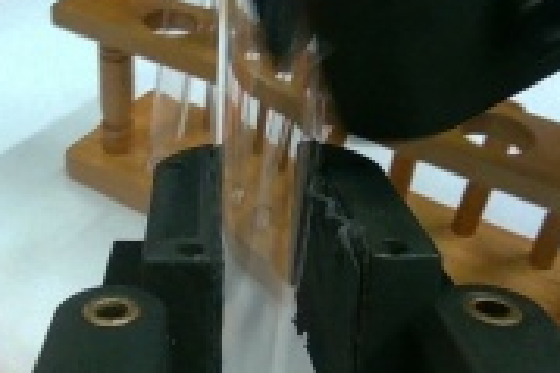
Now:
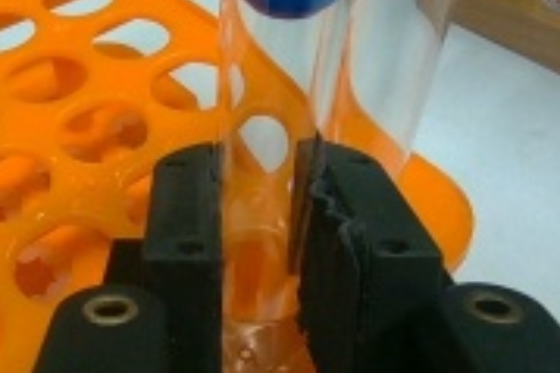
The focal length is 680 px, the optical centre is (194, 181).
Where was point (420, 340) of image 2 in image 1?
on the gripper
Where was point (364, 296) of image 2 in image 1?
on the gripper
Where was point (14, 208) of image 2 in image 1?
out of view
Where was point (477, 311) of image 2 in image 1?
on the gripper
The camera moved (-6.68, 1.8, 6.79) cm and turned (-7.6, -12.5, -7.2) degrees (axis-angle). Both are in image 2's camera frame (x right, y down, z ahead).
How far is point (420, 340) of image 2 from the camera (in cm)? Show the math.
Same point in image 1: it moves with the camera, so can't triangulate
Estimated depth ≈ 7.3 cm
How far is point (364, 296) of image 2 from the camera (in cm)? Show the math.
Same point in image 1: it moves with the camera, so can't triangulate
Estimated depth ≈ 7.3 cm
